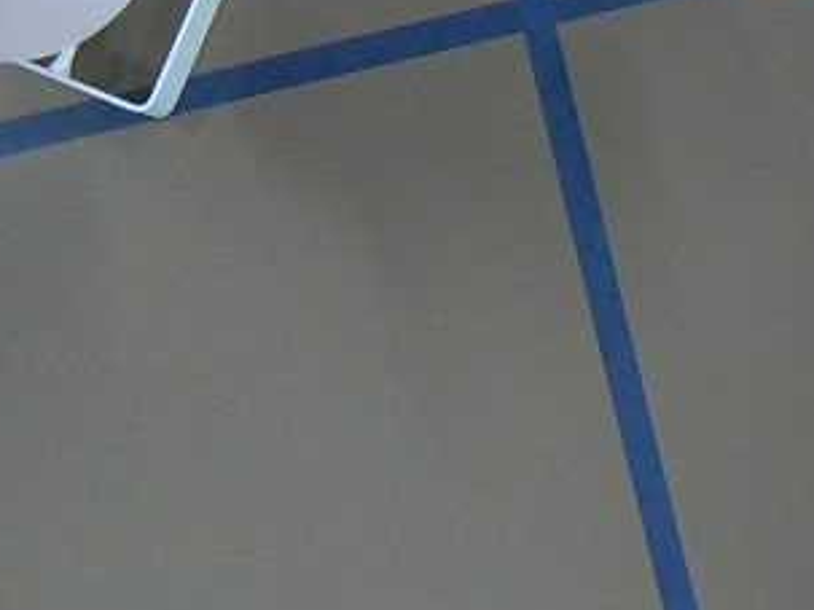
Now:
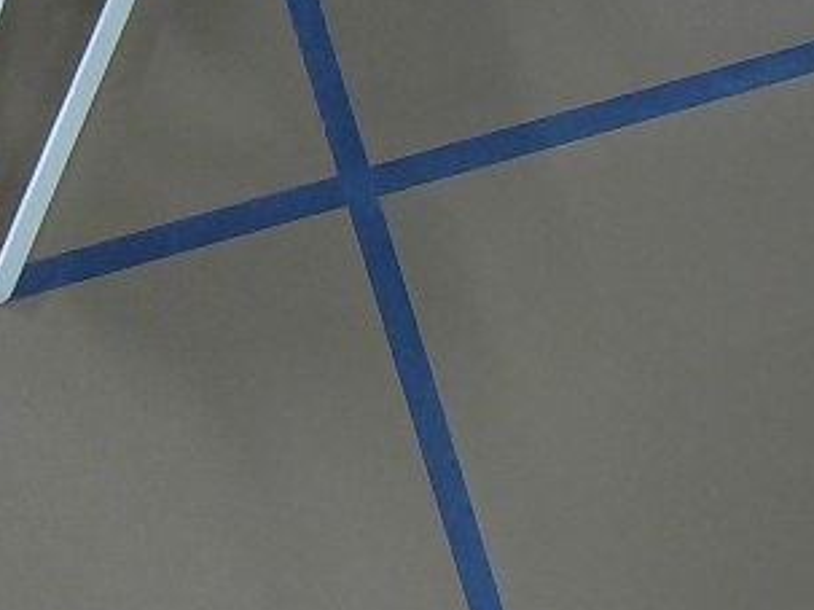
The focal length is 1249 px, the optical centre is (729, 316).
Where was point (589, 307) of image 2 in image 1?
[772, 155]
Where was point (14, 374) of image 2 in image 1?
[177, 190]
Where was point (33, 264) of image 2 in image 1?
[198, 76]
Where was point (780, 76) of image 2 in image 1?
out of view
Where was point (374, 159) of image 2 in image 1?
out of view
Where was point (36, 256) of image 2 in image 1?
[201, 68]
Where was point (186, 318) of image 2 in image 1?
[352, 142]
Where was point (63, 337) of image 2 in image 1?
[226, 154]
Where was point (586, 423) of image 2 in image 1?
[762, 278]
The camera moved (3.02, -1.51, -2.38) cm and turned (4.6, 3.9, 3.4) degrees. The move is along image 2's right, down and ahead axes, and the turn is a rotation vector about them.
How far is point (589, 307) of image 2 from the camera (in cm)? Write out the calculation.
Same point in image 1: (772, 155)
Lens distortion: small
Corrected for the turn = (772, 155) rotated by (-4.6, -3.9, -3.4) degrees = (680, 256)
Disparity in x = 680 - 589 = 91 px
Pixels from centre = 680 - 729 = -49 px
Depth = (focal length × move right - pixels from centre × move ahead) / disparity = (1249 × 3.02 - (-49) × (-2.38)) / 91 = (3771.98 - 116.62) / 91 = 3655.36 / 91 = 40.2 cm
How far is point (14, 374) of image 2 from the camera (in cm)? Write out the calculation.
Same point in image 1: (177, 190)
Lens distortion: small
Corrected for the turn = (177, 190) rotated by (-4.6, -3.9, -3.4) degrees = (71, 325)
Disparity in x = 71 - 14 = 57 px
Pixels from centre = 71 - 729 = -658 px
Depth = (focal length × move right - pixels from centre × move ahead) / disparity = (1249 × 3.02 - (-658) × (-2.38)) / 57 = (3771.98 - 1566.04) / 57 = 2205.94 / 57 = 38.7 cm
